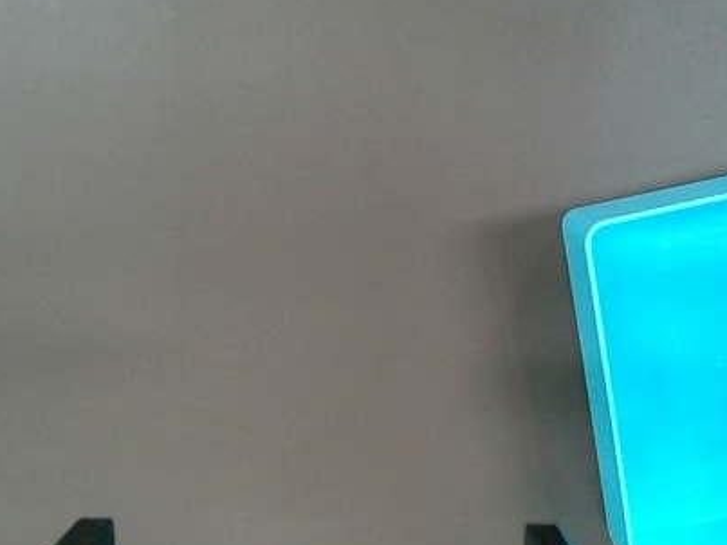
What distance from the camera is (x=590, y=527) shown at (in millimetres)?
612

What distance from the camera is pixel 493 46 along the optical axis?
0.517 meters

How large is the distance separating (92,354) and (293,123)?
0.839 ft

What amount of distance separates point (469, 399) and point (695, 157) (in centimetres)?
26.1

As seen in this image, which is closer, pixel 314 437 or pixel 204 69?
pixel 204 69

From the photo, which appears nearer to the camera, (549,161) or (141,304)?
(549,161)

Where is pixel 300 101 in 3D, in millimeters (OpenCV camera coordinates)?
(-48, -129, 530)

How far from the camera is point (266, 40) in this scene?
1.707 feet

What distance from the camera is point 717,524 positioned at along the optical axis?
59.5 cm

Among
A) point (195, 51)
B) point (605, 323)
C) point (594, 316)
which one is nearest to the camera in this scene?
point (594, 316)

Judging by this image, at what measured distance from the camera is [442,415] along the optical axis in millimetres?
589

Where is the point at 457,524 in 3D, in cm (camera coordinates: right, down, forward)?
(8.3, 22.4, 61.4)

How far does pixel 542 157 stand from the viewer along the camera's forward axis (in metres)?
0.536

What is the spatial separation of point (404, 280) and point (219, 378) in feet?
0.579

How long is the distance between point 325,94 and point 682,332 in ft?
1.129

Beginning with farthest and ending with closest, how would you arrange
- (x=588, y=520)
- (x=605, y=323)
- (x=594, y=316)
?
(x=588, y=520), (x=605, y=323), (x=594, y=316)

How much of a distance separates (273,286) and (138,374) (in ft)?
0.461

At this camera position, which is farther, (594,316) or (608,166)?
(608,166)

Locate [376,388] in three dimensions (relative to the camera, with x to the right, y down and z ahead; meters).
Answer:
(0.011, 0.098, 0.585)

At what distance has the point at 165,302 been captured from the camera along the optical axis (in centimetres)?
57.1

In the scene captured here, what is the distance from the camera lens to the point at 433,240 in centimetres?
55.4

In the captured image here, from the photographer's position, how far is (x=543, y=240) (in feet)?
1.809

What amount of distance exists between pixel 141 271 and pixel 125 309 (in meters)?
0.036
